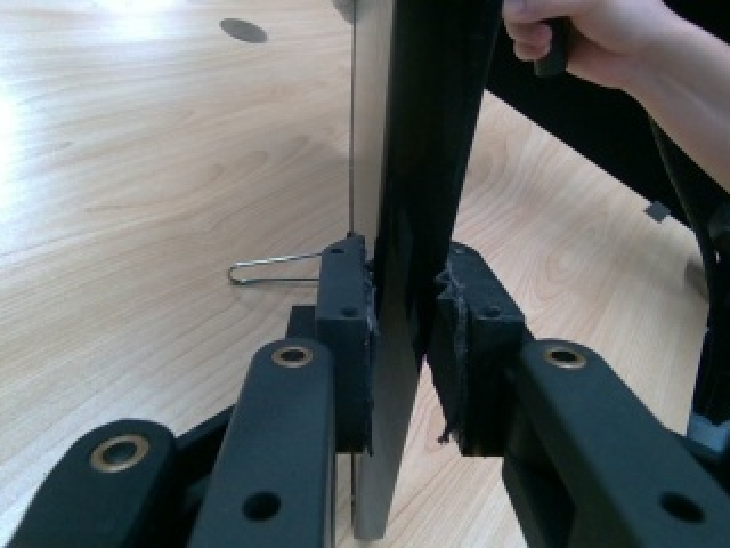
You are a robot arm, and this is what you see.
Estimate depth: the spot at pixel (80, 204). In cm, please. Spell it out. Twenty-eight centimetres.
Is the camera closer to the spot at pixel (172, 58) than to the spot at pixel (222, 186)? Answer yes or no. No.
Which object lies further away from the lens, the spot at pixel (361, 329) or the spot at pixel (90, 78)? The spot at pixel (90, 78).
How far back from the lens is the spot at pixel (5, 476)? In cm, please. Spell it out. Eighteen centimetres.
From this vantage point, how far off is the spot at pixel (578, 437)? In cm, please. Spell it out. Six centimetres.
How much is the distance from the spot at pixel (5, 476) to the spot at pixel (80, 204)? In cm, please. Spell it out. Fifteen centimetres.
